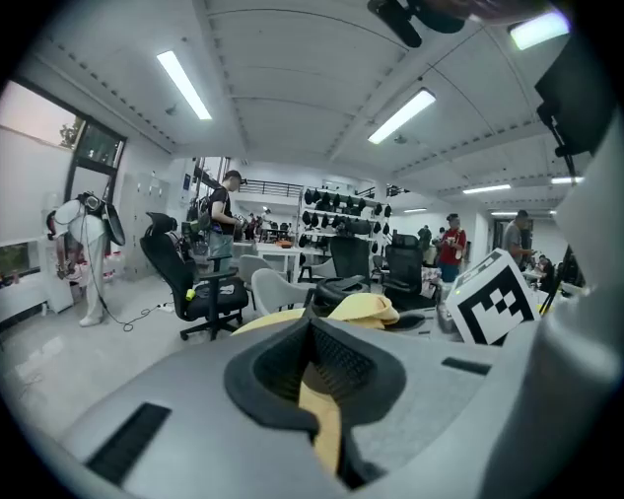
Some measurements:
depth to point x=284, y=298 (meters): 0.95
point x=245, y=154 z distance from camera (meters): 2.91
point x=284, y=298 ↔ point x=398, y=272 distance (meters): 1.29
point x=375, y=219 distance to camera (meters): 3.07
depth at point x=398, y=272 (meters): 1.52
